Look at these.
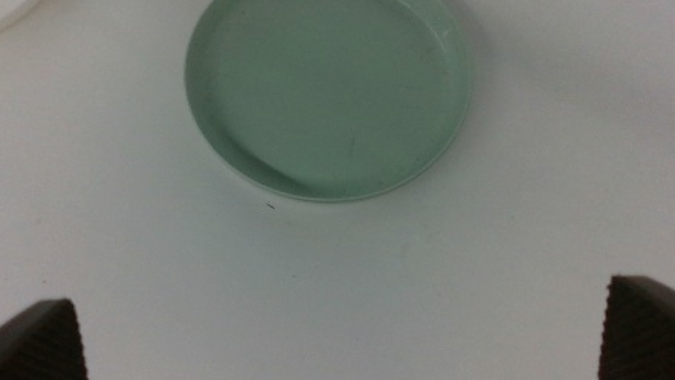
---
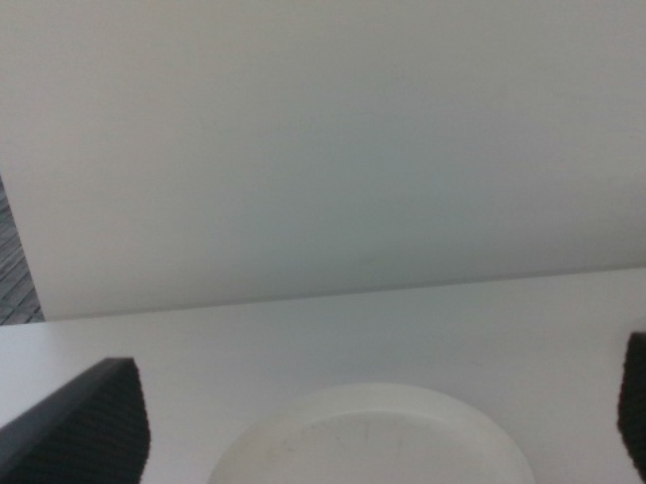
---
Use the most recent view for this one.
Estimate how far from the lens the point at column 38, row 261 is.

About 0.645 m

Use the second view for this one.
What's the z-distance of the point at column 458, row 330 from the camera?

About 0.527 m

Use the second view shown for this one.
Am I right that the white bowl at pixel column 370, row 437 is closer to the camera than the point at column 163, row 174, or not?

Yes

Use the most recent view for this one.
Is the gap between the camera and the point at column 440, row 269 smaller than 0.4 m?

No

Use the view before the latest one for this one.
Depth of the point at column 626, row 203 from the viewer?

About 0.444 m

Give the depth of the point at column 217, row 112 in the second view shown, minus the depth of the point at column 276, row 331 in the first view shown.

0.175 m

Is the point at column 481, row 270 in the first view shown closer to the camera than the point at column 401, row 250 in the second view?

Yes

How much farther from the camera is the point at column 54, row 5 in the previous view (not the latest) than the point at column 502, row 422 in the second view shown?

0.066 m

